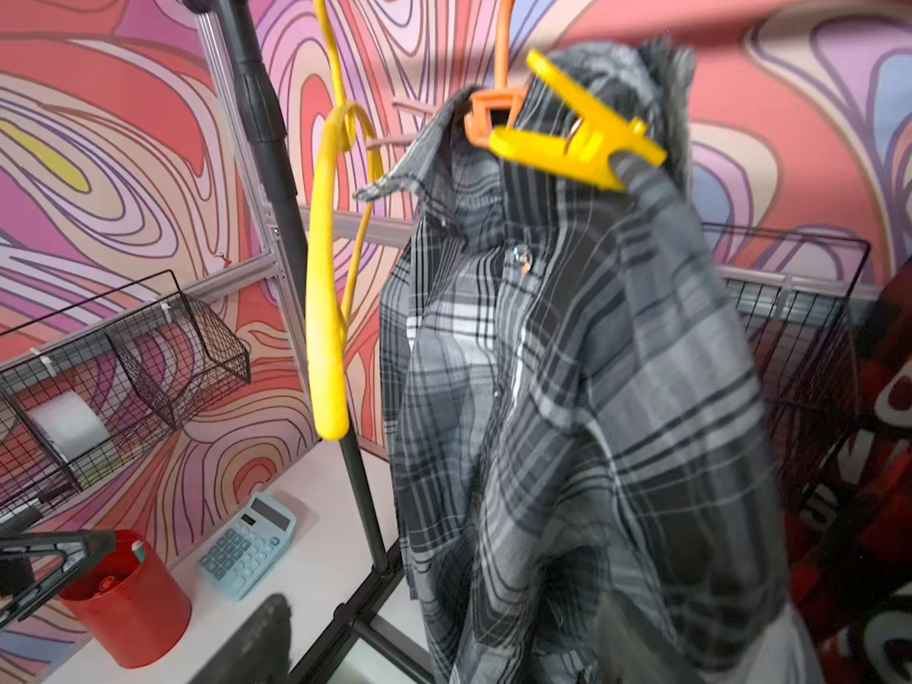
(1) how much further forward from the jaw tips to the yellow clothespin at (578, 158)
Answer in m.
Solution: 0.087 metres
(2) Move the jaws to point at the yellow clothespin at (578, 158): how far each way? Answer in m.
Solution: 0.035 metres to the right and 0.083 metres up
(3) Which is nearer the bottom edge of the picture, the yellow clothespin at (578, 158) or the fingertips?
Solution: the fingertips
